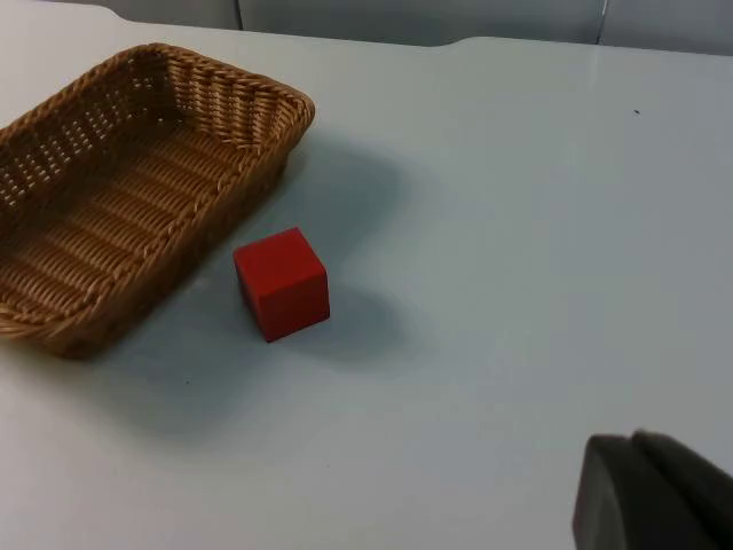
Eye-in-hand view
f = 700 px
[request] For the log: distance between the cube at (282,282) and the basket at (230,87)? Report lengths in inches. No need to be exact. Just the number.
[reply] 9
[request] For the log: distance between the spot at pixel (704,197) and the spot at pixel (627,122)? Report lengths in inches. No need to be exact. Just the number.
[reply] 5
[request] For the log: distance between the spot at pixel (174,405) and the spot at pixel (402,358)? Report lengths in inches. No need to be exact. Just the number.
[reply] 6
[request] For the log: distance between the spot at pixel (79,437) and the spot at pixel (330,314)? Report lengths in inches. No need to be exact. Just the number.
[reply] 7
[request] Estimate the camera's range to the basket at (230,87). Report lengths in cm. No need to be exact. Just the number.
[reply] 60
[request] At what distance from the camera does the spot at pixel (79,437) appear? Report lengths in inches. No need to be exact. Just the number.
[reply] 17
